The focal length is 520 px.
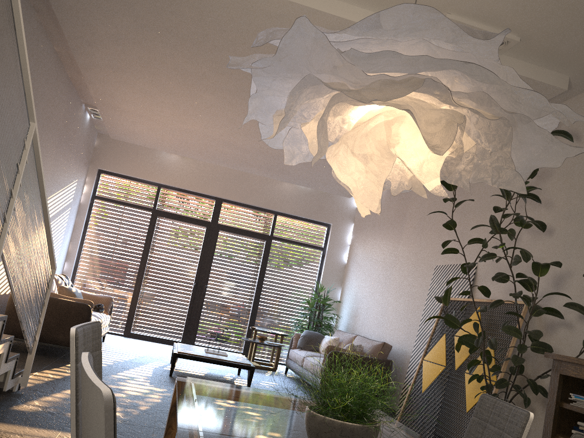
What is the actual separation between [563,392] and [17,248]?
3.88m

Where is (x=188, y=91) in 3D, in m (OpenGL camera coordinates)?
(-1.25, 1.54, -6.38)

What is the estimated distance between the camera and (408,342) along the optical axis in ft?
22.7

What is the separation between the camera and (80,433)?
5.28ft

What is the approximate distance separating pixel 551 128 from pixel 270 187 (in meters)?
8.58

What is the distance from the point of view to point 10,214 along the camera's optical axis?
9.88 ft

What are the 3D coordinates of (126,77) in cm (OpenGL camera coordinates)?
(-198, 169, -633)

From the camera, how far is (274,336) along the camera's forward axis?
10017 millimetres

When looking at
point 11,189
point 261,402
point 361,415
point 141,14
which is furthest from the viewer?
point 141,14

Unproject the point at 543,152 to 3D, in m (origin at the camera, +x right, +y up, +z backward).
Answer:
(0.80, 0.21, -1.66)

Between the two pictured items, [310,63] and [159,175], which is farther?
[159,175]

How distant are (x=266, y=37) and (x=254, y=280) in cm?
883

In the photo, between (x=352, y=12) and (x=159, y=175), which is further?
(x=159, y=175)

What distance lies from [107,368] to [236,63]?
5347 millimetres

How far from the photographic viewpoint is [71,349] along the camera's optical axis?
1.61m

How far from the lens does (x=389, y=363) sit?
268 inches

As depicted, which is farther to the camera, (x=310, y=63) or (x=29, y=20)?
(x=29, y=20)

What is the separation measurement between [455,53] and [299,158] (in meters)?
0.75

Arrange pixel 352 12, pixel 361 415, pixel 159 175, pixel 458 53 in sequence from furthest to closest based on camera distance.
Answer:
pixel 159 175, pixel 352 12, pixel 361 415, pixel 458 53

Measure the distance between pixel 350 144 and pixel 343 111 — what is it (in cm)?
19

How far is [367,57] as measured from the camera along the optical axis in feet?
4.16

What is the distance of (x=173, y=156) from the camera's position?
9.85 meters

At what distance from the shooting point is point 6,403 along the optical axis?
3792mm
